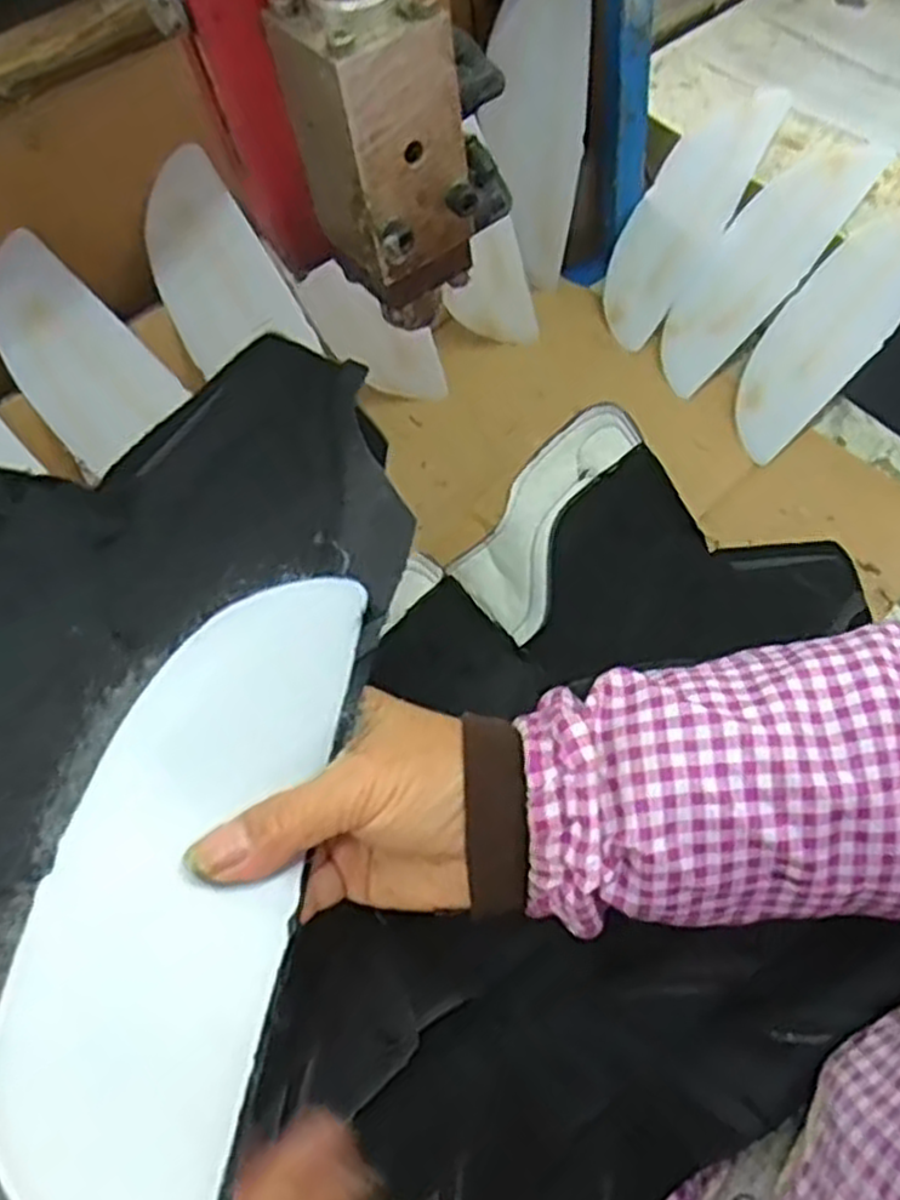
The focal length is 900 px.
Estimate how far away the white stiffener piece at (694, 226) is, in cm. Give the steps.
Edge pixels: (773, 88), (614, 338)
Real size ≈ 23.0 cm
Size in the image = √((773 - 614)² + (338 - 88)²) = 296 px
Depth = focal length × real size / size in the image = 900 × 23.0 / 296 = 69.9 cm
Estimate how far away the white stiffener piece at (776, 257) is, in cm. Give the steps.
Edge pixels: (872, 146), (674, 391)
Real size ≈ 23.2 cm
Size in the image = √((872 - 674)² + (391 - 146)²) = 315 px
Depth = focal length × real size / size in the image = 900 × 23.2 / 315 = 66.3 cm
